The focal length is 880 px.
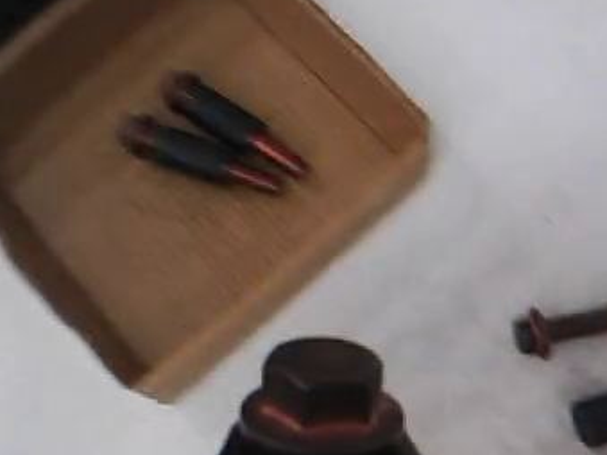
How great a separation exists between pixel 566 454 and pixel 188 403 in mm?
152

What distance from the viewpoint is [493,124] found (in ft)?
1.269

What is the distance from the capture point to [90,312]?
36.7 cm

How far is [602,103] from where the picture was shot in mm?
383

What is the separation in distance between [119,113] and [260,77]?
0.221 ft

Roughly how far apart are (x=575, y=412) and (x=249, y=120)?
178 mm

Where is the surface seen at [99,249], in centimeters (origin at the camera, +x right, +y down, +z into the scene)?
(-9.0, 1.0, 38.8)

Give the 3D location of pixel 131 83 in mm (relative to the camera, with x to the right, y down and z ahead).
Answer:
(-80, -67, 411)

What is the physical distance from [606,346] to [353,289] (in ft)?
0.339

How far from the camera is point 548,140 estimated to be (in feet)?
1.252

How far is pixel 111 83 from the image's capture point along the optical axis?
16.23 inches

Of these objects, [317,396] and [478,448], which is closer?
[317,396]

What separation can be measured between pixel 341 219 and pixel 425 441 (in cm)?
9.4

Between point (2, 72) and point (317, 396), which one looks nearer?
point (317, 396)

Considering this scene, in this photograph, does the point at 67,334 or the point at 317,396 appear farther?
the point at 67,334

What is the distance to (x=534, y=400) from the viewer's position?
351 millimetres

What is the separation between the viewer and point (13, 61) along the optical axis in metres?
0.382

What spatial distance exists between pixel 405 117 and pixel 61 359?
0.178 metres

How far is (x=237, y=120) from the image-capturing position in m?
0.382

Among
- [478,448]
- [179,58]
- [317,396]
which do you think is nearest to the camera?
[317,396]

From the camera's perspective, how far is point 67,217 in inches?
15.54

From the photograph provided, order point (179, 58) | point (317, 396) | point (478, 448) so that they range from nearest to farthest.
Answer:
point (317, 396)
point (478, 448)
point (179, 58)

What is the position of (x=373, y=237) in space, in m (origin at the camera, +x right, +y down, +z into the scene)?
(0.030, 0.004, 0.379)
